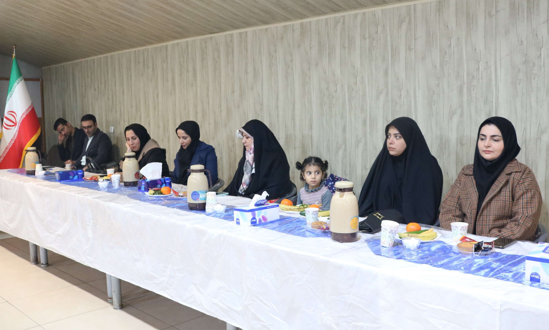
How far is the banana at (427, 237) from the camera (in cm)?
177.3
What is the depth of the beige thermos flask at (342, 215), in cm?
173.9
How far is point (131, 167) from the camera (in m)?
3.275
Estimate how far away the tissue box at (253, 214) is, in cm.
209.4
